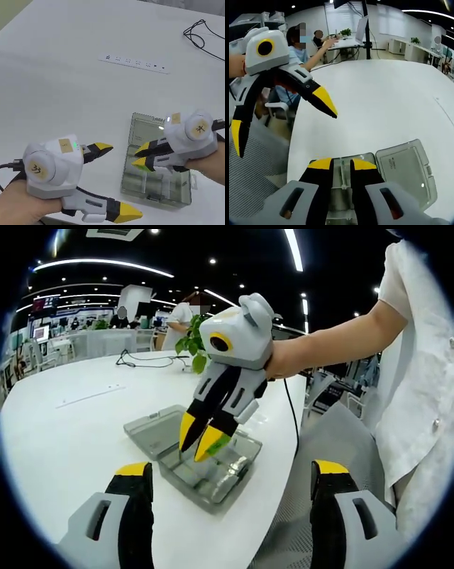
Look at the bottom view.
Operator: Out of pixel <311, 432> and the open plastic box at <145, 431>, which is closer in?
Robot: The open plastic box at <145, 431> is nearer the lens.
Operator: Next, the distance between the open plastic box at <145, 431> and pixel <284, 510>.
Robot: It's about 29.5 centimeters.
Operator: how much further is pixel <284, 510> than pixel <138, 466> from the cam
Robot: Roughly 11.2 centimeters.
